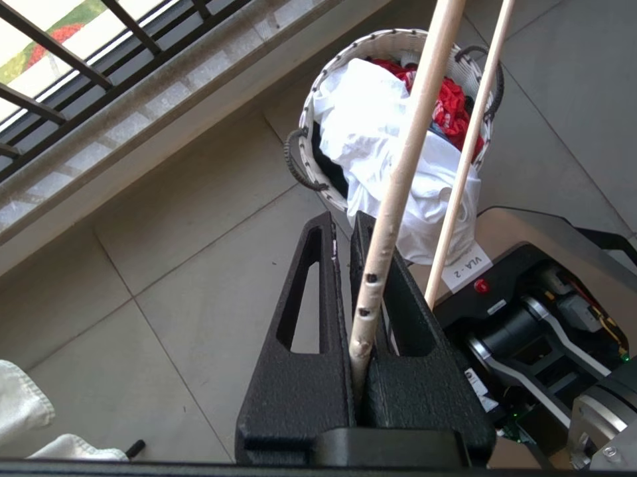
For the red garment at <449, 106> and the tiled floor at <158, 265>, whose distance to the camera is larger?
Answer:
the tiled floor
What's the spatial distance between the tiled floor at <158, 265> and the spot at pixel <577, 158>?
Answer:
121.4 cm
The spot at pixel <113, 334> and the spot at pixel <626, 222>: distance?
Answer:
148.6 cm
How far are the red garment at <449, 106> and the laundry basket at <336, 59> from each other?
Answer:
24.5 cm
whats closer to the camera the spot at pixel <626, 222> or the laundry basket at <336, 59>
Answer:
the laundry basket at <336, 59>
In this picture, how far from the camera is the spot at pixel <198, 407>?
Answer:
127.1 cm
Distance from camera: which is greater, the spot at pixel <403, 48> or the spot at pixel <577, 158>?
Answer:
the spot at pixel <577, 158>
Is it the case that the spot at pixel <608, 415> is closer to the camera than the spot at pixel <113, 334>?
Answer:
yes
